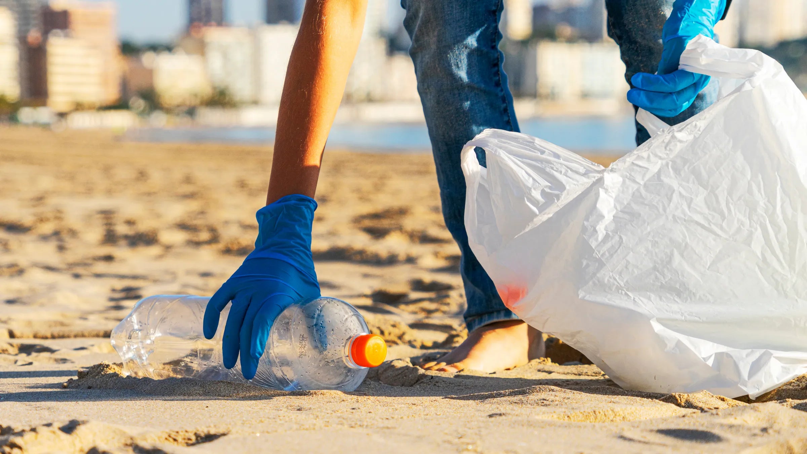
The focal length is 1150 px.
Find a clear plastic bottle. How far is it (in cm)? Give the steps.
Pixel: (285, 355)
Endpoints: (111, 336), (385, 350)
Size in pixels = √((385 - 111)² + (350 - 336)²) = 274 px
Real size ≈ 31.1 cm
Depth = focal length × real size / size in pixels = 1150 × 31.1 / 274 = 130.5 cm
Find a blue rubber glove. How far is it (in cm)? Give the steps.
Pixel: (265, 282)
Endpoints: (225, 366), (306, 196)
Size in pixels = √((306 - 225)² + (366 - 196)²) = 188 px
Real size ≈ 20.5 cm
Depth = focal length × real size / size in pixels = 1150 × 20.5 / 188 = 125.4 cm
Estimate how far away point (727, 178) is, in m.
1.202
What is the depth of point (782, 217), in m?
1.190
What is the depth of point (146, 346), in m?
1.444
